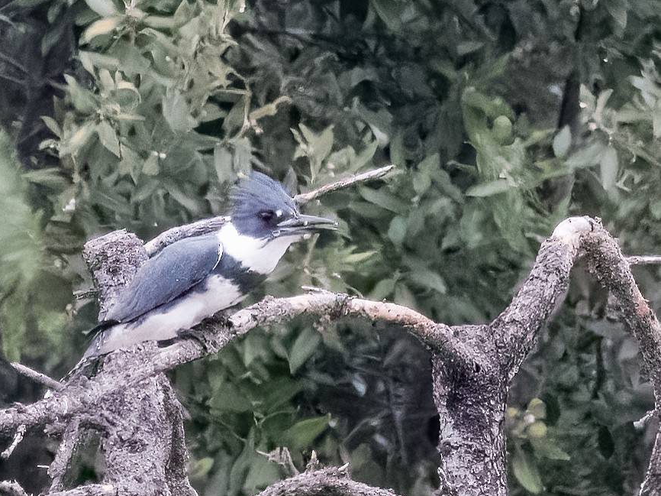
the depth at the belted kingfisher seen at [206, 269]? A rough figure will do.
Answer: 1.15 m
